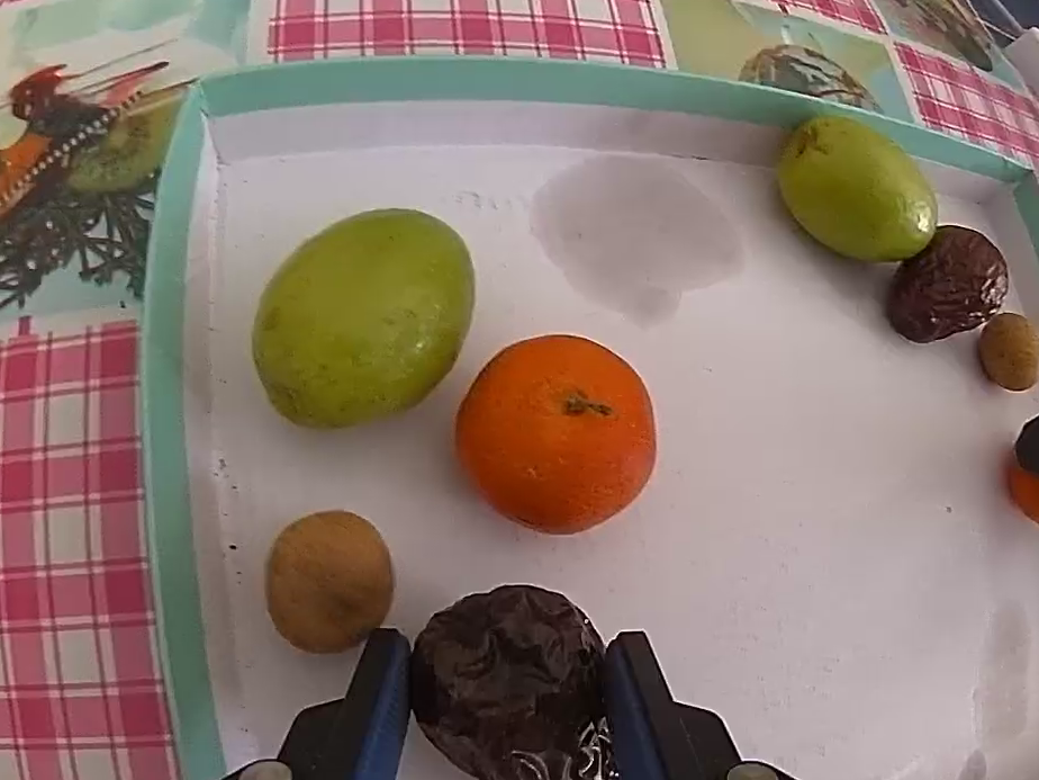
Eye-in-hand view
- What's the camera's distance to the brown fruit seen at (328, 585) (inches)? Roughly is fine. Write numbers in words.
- five inches
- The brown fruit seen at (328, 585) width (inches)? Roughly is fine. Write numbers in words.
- one inch
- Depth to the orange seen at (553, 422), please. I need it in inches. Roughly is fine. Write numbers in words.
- five inches
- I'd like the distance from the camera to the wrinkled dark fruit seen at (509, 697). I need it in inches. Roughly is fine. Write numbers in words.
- four inches
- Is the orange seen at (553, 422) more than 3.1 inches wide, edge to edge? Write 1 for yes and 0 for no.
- 0
